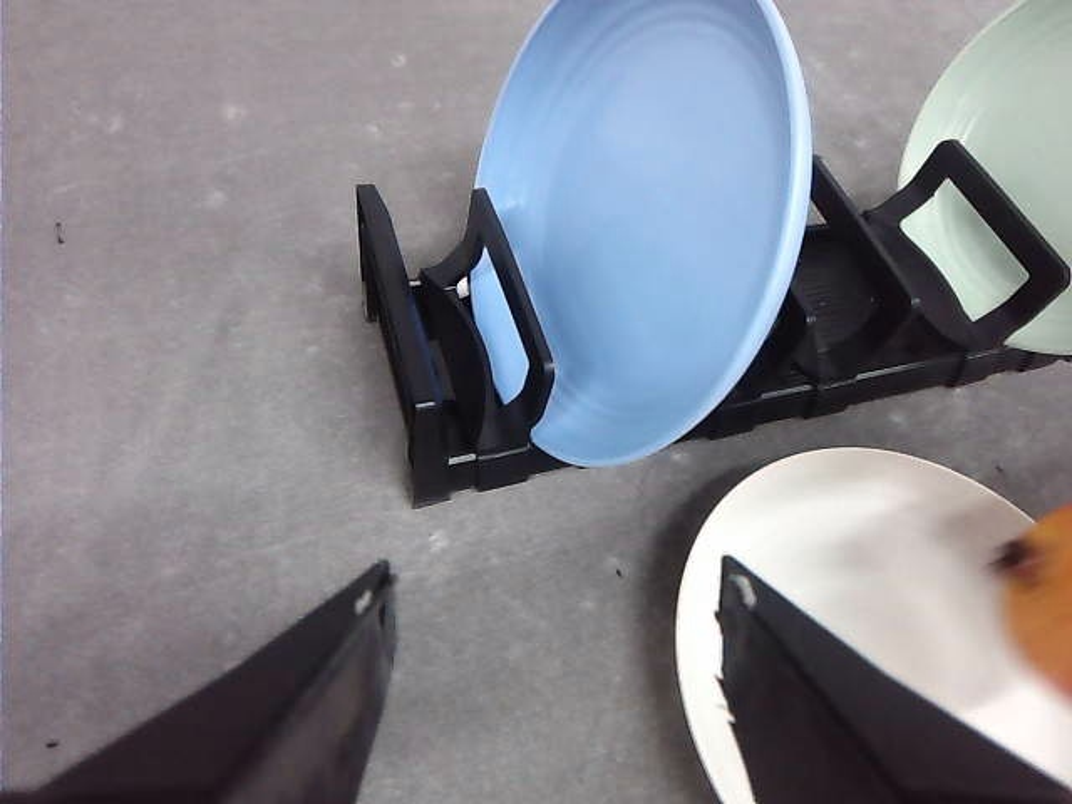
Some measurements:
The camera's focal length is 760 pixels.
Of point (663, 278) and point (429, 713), point (429, 713) is lower.
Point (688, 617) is 0.02 metres above the table.
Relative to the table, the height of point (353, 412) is 0.00 metres.
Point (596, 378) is 0.04 metres above the table.
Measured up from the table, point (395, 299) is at 0.08 metres.
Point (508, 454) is 0.02 metres above the table.
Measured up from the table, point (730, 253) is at 0.13 metres.
